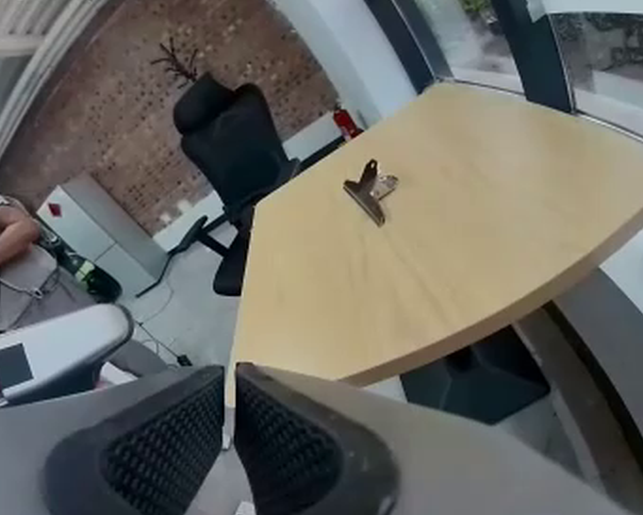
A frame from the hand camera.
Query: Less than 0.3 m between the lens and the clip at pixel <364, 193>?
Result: no
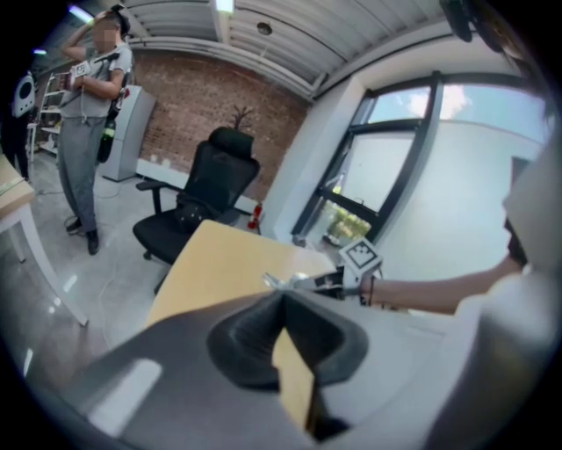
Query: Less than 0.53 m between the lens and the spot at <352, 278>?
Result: yes
